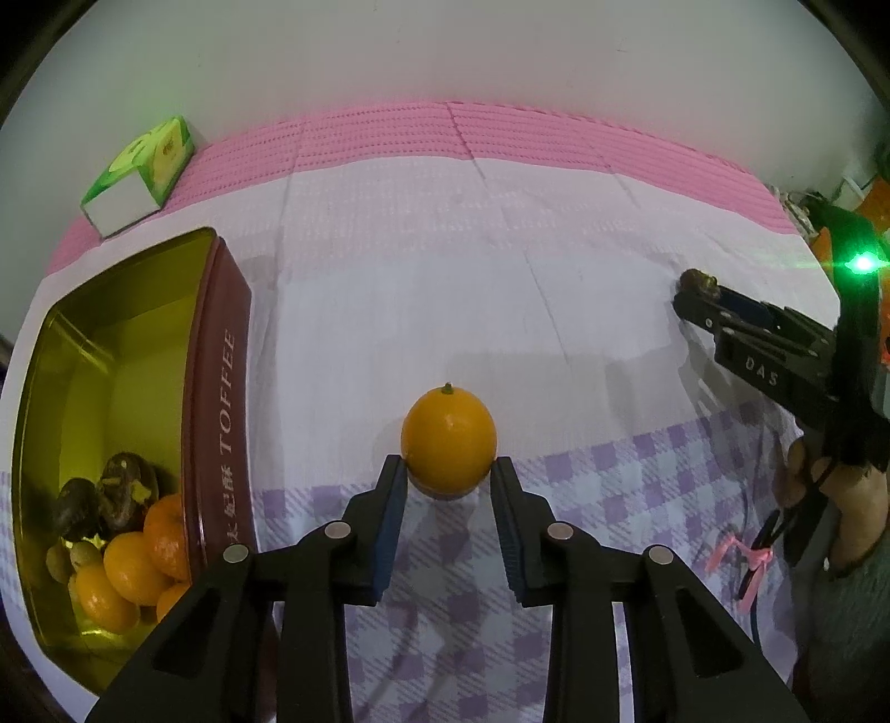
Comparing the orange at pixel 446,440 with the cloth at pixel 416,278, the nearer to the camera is the orange.
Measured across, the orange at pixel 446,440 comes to 3.3 cm.
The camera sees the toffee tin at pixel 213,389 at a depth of 11.5 cm.
